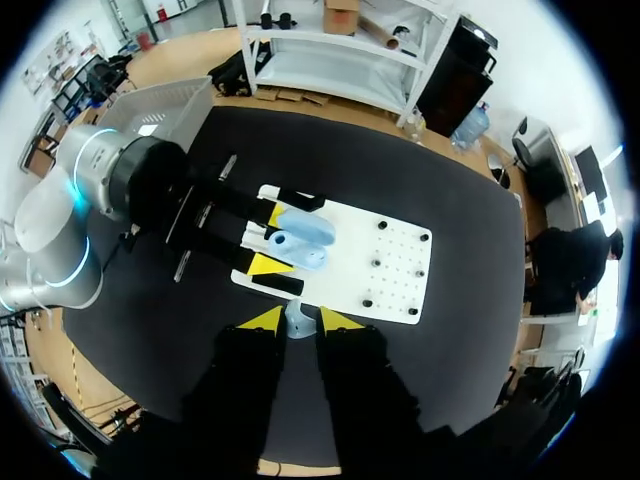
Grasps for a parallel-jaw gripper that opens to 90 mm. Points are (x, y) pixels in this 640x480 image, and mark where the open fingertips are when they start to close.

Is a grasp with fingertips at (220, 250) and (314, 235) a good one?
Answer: No

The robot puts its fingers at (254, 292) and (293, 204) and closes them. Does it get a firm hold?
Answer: Yes

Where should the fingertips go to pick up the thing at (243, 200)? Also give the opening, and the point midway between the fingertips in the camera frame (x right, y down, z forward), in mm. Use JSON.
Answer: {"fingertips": [[247, 288], [285, 201]], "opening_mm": 88, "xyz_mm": [-37, 9, 189]}

